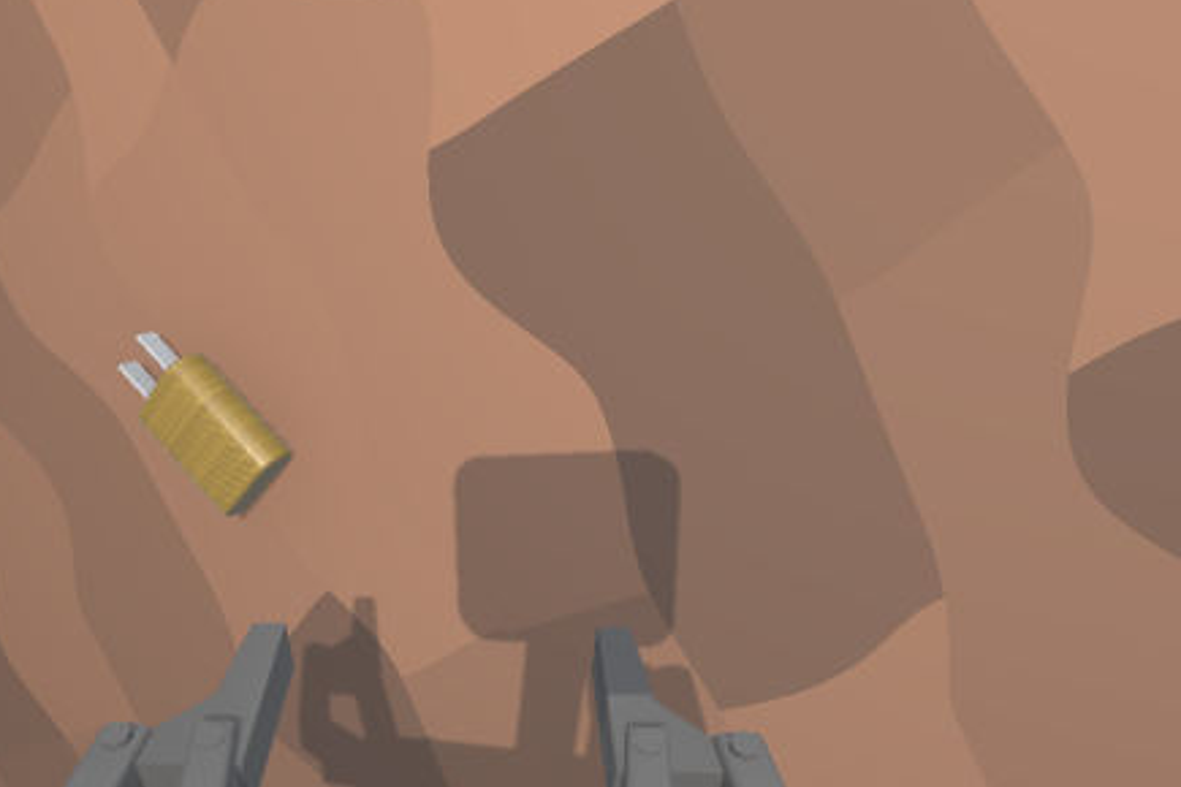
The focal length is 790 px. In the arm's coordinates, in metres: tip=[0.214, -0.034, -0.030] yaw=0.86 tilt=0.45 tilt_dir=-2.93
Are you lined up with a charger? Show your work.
Charger: pixel (207, 427)
Going straight down, the gripper lands at: (548, 525)
Offset right in the picture ≈ -0.097 m
Offset up in the picture ≈ 0.019 m
Picture right, in the arm's axes = (cos(yaw), sin(yaw)) = (cos(0.86), sin(0.86)) = (0.652, 0.758)
Picture up, in the arm's axes = (-sin(yaw), cos(yaw)) = (-0.758, 0.652)
Move = offset right · picture right + offset up · picture up = -0.097 · (0.652, 0.758) + 0.019 · (-0.758, 0.652) = (-0.078, -0.061) m
New position = tip + move = (0.214, -0.034) + (-0.078, -0.061) = (0.136, -0.095) m
Length of the move = √((-0.078)² + (-0.061)²) = 0.099 m
Lined up (within 0.02 m)? 0.099 ≥ 0.02, so no
